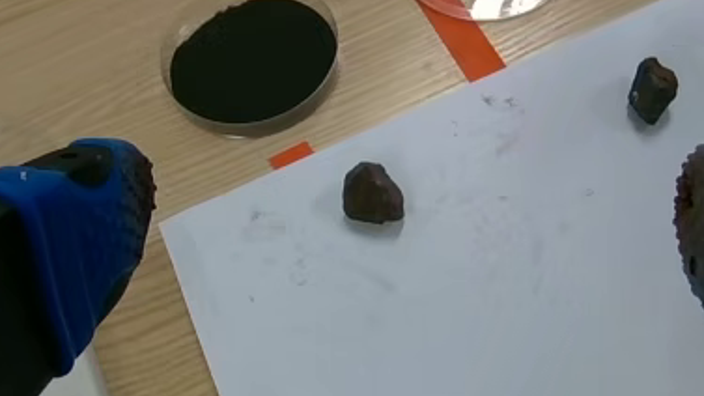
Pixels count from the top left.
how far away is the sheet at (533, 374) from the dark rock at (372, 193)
3.9 inches or so.
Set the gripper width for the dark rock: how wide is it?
I'd estimate 1.0 inches.
